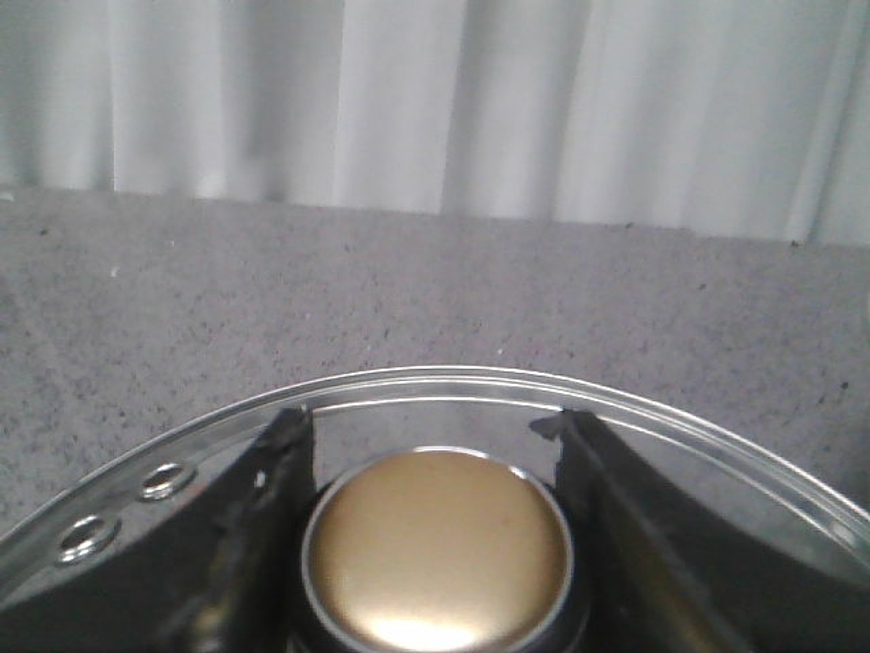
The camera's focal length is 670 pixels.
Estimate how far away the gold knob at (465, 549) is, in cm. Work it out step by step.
Actual size ≈ 3.8 cm
Edges: (301, 549), (575, 549)
Size in the image = 575 − 301 = 274 px
Distance from the camera = focal length × actual size ÷ size in the image = 670 × 3.8 ÷ 274 = 9.3 cm
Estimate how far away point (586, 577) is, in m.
0.094
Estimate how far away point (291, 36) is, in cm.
50.5
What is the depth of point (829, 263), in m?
0.509
